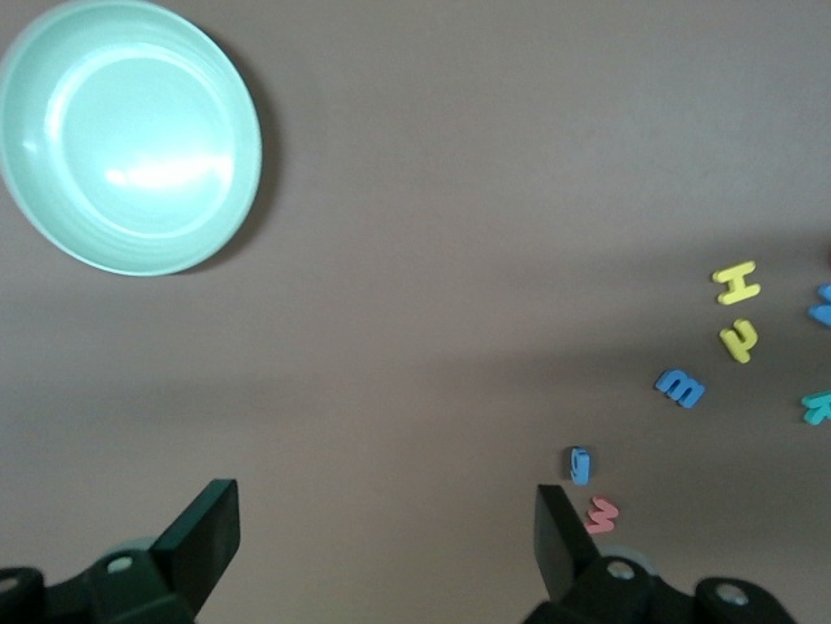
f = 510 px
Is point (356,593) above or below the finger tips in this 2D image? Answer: Point (356,593) appears below the finger tips in the 2D image.
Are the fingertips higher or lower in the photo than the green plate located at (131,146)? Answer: In the photo, the fingertips appear lower than the green plate located at (131,146).
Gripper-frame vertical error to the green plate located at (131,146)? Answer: It's 17.7 cm up.
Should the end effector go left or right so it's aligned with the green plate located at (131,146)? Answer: Left, that's it.
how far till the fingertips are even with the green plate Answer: Approx. 24.7 cm.
